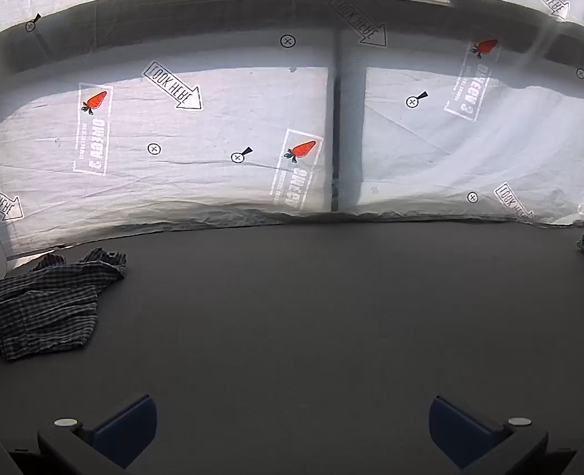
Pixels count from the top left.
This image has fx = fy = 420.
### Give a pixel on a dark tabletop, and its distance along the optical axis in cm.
(322, 317), 58.7 centimeters

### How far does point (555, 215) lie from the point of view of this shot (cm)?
90.5

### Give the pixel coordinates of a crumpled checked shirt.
(21, 306)

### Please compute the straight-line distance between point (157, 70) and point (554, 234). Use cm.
94.2

